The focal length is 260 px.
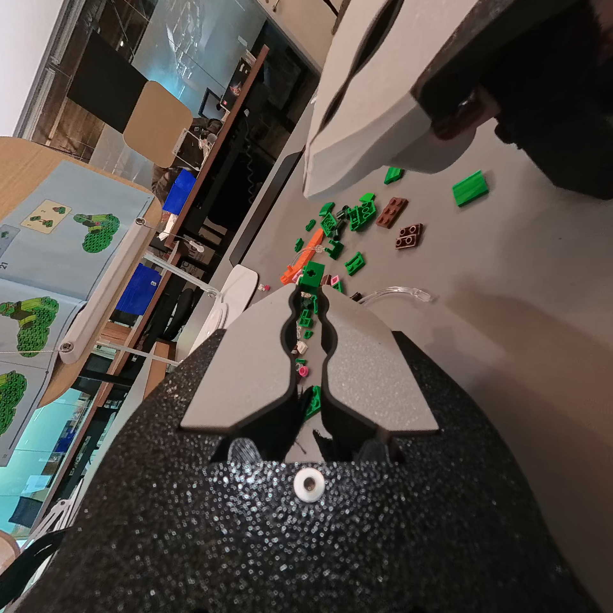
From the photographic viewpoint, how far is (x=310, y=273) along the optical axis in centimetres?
14.2

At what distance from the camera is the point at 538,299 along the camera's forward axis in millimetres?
107

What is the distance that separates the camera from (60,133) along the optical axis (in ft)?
9.478

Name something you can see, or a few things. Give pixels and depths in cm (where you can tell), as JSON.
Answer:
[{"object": "orange brick separator", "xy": [303, 257]}, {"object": "green tile", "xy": [470, 189], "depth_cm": 15.0}]

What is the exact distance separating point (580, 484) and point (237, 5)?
454.2 cm

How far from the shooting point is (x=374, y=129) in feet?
0.267

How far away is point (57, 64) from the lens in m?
2.586

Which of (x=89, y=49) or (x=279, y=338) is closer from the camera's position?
(x=279, y=338)

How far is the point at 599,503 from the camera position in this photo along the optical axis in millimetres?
76

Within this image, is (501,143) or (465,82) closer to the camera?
(465,82)

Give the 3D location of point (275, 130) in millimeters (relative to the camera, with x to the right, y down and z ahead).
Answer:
(-437, -2446, 3573)

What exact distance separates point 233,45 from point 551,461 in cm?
437.7

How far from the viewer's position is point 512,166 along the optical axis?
0.140 metres

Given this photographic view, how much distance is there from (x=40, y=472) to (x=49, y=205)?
5.763m

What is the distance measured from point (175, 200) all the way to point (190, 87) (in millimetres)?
2322

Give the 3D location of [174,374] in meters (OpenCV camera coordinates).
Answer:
(-0.040, 0.021, 0.077)

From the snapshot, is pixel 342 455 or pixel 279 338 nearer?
pixel 279 338

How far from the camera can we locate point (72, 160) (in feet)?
1.253
